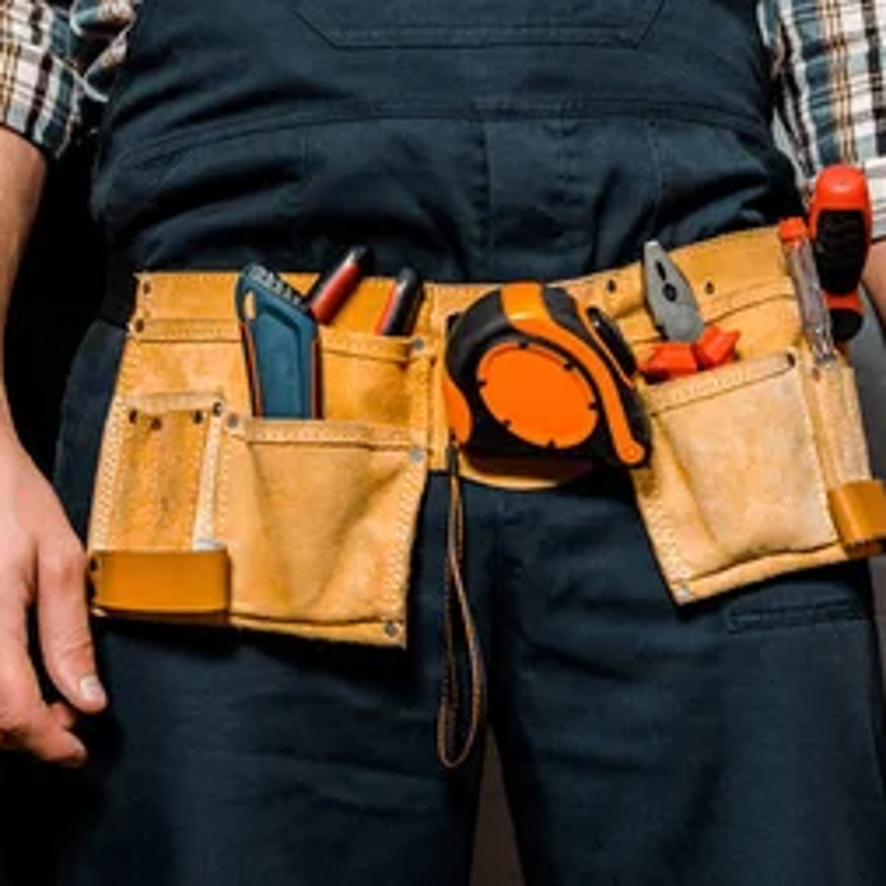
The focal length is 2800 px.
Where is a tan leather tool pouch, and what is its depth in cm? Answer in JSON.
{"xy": [260, 488], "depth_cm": 149.7}
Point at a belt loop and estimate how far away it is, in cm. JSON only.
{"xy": [460, 653], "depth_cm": 151.4}
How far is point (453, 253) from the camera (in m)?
1.535
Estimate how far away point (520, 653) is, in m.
1.523
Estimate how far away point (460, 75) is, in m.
1.532
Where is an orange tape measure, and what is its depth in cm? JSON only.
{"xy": [544, 379], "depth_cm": 148.4}
